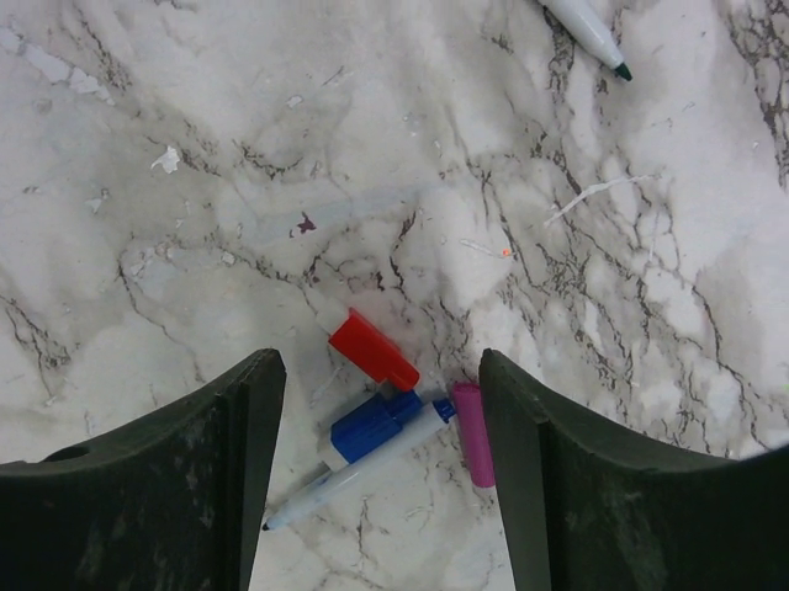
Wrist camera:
Imagine sliding the blue cap at 379,419 to where the red cap at 358,339 is: how far left/right, up/down and forward/back does it go, by the camera's axes? Measure in inches.

0.3 inches to the left, then 1.1 inches up, then 0.4 inches back

i want the magenta cap at 466,394 where the red cap at 358,339 is. how far left/right, up/down and forward/back in camera terms? Measure in inches.

1.5 inches to the left, then 0.8 inches up, then 0.4 inches back

Does the red cap at 358,339 exceed the width that fits between gripper fingers opened to 1 inch? Reply YES or NO.

NO

How must the red cap at 358,339 translate in the camera frame (left/right, up/down, forward/back) to arrive where the white pen at 437,413 is? Measure in inches.

1.1 inches to the right, then 1.1 inches down, then 0.5 inches forward

